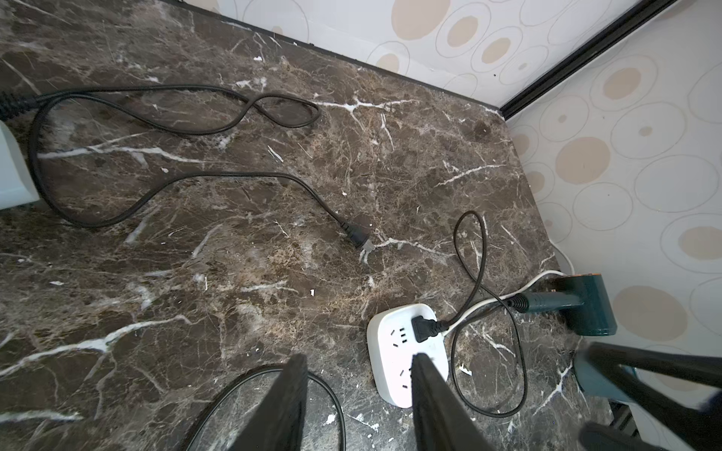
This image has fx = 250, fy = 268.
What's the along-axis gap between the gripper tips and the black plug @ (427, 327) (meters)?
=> Moving straight along its axis, the tool tip reaches the level of the black plug @ (427, 327) after 0.159 m.
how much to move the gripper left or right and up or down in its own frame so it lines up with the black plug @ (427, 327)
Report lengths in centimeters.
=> The in-plane displacement from the gripper axis to the black plug @ (427, 327) amounts to 8.5 cm right and 15.6 cm down.
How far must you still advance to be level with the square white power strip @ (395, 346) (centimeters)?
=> Only counting the approach direction, the square white power strip @ (395, 346) is forward of the fingertip plane by 14.0 cm.
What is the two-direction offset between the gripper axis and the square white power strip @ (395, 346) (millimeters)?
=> The sideways and vertical offset from the gripper's axis to the square white power strip @ (395, 346) is 43 mm right and 163 mm down.
